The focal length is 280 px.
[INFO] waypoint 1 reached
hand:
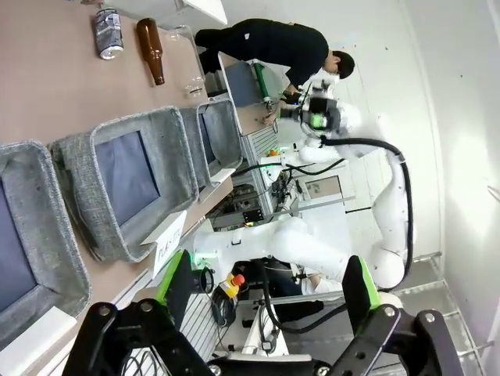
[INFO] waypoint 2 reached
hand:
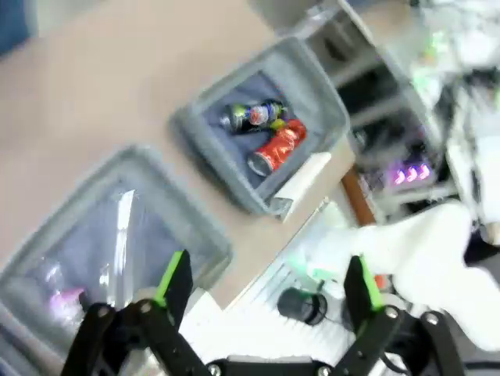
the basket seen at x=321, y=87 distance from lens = 537 millimetres
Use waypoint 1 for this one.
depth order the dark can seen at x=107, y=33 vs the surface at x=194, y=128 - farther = the surface at x=194, y=128
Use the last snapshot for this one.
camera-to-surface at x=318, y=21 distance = 1334 millimetres
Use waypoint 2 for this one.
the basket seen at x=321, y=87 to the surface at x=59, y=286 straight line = 584 millimetres
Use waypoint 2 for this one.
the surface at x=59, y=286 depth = 333 millimetres
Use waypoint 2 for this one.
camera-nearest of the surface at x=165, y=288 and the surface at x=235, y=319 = the surface at x=165, y=288
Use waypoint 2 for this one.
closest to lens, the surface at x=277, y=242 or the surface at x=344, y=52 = the surface at x=277, y=242
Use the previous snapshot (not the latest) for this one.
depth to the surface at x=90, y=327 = 84 millimetres
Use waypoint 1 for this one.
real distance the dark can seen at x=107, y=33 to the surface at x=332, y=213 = 2003 millimetres
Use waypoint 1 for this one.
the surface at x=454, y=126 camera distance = 2296 millimetres
